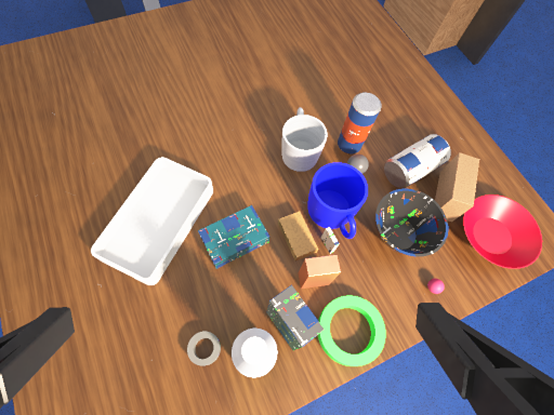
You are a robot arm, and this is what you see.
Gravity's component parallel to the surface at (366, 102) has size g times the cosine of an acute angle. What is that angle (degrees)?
around 90°

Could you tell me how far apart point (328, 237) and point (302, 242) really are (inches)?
around 1.9 in

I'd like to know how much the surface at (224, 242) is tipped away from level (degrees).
around 0°

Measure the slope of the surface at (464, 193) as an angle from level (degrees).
around 0°

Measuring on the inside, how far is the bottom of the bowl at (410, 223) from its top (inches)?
around 2.4 in

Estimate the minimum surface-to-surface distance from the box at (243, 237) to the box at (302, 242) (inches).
around 1.2 in

